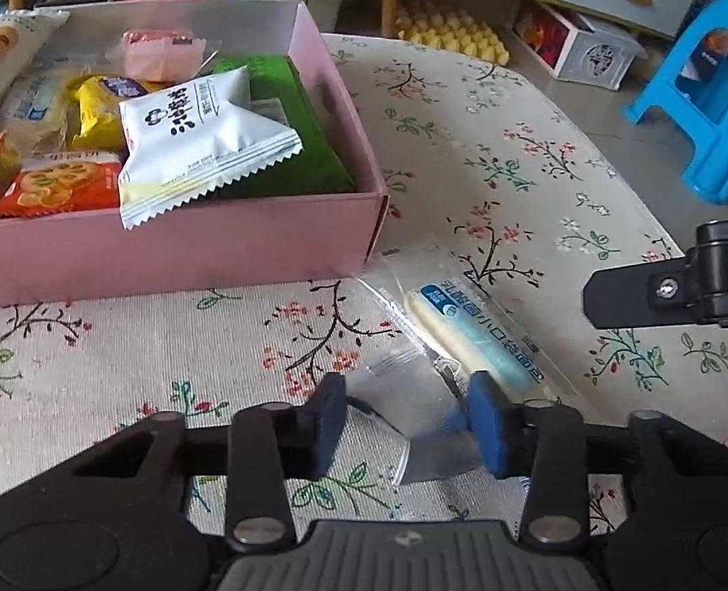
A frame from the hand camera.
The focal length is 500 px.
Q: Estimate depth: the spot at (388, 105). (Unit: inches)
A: Around 11.8 in
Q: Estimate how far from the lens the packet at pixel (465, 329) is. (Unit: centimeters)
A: Around 17.8 cm
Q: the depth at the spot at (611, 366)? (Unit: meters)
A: Around 0.203 m
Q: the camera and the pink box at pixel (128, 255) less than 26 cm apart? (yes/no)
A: Yes
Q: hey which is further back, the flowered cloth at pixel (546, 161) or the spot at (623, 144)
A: The spot at (623, 144)
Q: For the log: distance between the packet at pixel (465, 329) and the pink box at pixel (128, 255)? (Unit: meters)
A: Around 0.124 m
